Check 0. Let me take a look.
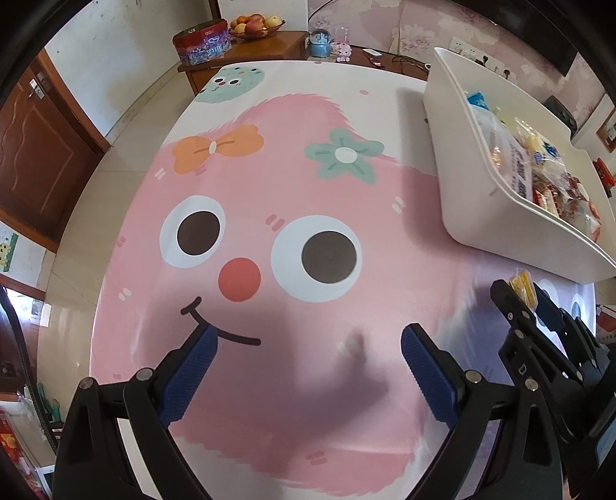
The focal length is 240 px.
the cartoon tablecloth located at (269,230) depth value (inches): 7
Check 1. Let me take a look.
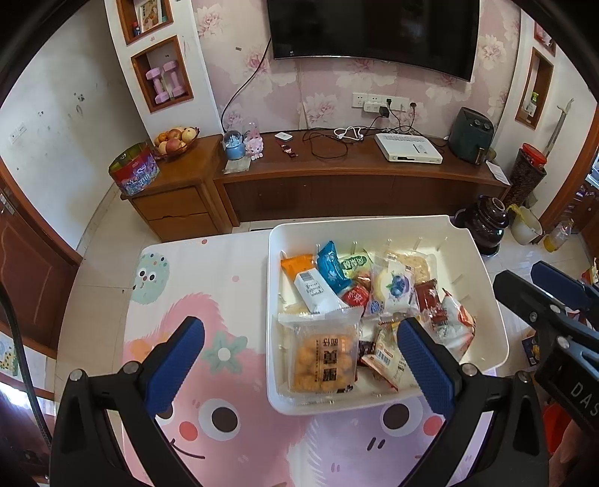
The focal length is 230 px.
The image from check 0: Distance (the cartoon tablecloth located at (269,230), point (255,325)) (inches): 3
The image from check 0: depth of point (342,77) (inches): 10
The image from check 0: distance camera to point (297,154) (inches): 8
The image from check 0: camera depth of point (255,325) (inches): 6
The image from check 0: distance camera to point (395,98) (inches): 9
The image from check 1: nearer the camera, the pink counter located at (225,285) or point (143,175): pink counter located at (225,285)
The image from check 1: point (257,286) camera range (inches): 15
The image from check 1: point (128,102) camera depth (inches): 63
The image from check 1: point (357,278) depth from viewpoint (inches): 13
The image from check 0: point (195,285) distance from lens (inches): 7
